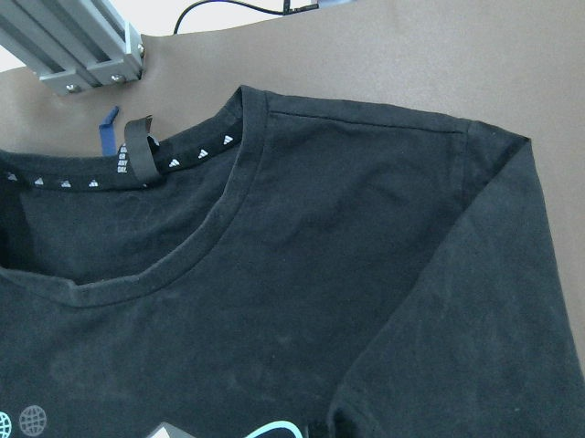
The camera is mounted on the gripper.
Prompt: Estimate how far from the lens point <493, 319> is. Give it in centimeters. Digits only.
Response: 23

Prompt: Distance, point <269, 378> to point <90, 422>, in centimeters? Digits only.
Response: 11

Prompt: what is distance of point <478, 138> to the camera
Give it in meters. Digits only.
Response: 0.26

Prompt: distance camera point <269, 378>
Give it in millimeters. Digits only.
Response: 244

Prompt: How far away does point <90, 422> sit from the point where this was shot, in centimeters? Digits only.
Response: 25

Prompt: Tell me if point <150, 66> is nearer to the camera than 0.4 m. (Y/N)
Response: Y

